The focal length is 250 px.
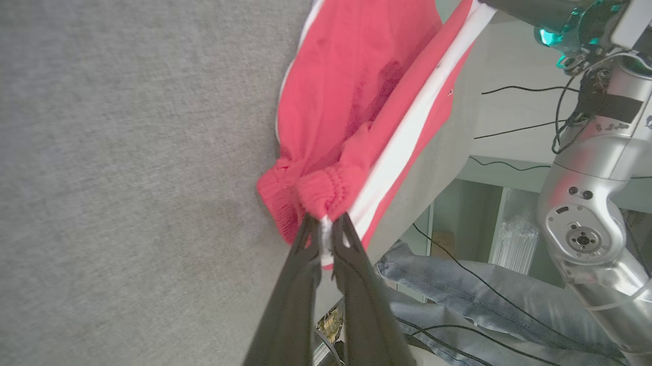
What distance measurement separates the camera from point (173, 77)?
0.115 meters

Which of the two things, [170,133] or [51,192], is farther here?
[170,133]

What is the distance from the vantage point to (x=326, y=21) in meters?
0.164

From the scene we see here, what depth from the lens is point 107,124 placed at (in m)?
0.101

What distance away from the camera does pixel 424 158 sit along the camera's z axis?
37.9 cm

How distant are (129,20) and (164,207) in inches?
3.29

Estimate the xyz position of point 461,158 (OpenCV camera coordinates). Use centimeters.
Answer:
(32.7, -8.5, 59.4)

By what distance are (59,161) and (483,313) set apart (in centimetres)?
90.2

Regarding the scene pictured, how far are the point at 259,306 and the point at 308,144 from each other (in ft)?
0.427

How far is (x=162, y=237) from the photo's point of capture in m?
0.127

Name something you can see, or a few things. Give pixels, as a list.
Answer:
- gathered waistband [316,190]

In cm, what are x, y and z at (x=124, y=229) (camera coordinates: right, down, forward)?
(-9.4, 1.7, 11.4)

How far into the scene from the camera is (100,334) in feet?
0.380

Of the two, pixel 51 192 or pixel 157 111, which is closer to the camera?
pixel 51 192

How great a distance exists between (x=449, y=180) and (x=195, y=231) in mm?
546

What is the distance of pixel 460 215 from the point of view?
3.347ft

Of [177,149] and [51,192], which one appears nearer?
[51,192]

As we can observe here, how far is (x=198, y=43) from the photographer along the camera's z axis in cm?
11.9
